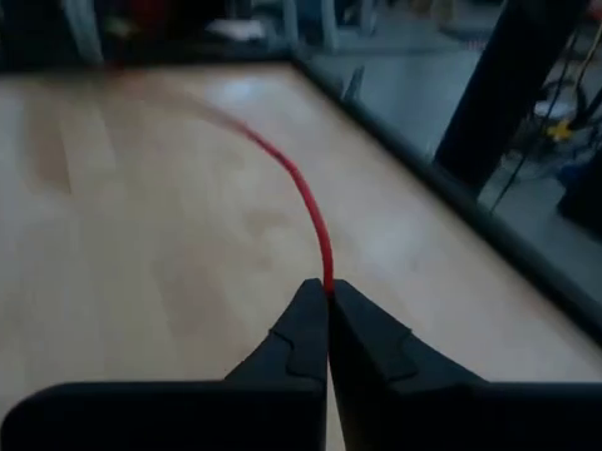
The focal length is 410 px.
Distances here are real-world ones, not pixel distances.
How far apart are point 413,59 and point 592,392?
3770 millimetres

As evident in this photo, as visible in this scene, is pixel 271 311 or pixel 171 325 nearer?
pixel 171 325

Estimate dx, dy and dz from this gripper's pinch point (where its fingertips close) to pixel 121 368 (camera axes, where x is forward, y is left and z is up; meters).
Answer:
(0.137, 0.119, -0.070)

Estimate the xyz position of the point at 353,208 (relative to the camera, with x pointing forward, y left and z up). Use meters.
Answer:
(0.410, -0.051, 0.017)

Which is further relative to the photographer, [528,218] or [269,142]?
[528,218]

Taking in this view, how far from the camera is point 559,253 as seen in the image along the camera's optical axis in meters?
1.751

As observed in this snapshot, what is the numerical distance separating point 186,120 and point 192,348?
30.3 centimetres

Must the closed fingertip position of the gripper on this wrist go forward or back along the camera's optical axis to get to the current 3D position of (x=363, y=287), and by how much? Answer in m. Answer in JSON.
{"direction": "forward", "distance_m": 0.224}

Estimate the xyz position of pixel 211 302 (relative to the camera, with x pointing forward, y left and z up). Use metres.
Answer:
(0.296, 0.066, -0.057)

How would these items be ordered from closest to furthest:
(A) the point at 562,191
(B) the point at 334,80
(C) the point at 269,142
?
1. (C) the point at 269,142
2. (B) the point at 334,80
3. (A) the point at 562,191

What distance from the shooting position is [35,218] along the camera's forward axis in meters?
0.324

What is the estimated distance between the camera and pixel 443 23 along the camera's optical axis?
14.380 ft

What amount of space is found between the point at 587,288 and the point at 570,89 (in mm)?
1323

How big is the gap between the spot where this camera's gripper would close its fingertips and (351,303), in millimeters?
22

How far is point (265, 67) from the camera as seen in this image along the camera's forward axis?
64.2 centimetres

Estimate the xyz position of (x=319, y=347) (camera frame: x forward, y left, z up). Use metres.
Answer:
(0.068, -0.003, -0.020)

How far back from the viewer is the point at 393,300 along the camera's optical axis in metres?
0.330

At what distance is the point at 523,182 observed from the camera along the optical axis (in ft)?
7.093

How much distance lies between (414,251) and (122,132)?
331 millimetres

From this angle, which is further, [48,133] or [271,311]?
[48,133]

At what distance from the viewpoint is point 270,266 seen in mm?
333

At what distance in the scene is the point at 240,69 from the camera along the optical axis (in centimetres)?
61.7

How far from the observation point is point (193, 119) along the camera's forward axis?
1.587 ft

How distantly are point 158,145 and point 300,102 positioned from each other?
222 mm

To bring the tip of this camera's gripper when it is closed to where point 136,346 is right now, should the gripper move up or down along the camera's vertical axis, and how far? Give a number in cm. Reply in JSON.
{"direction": "down", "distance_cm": 5.9}

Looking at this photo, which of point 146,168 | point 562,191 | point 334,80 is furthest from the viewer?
point 562,191

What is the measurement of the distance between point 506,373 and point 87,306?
0.301 m
